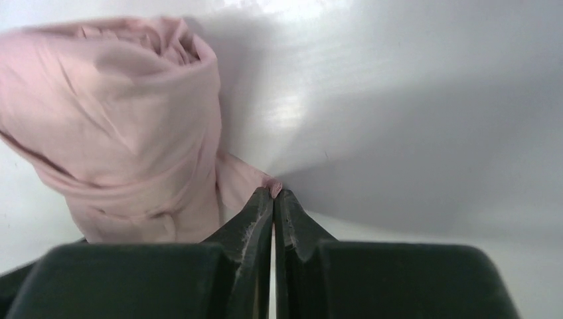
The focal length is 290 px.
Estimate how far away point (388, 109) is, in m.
0.112
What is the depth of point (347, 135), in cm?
12.3
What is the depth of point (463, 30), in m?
0.092
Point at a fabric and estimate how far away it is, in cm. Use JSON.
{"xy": [110, 113], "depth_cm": 7.9}
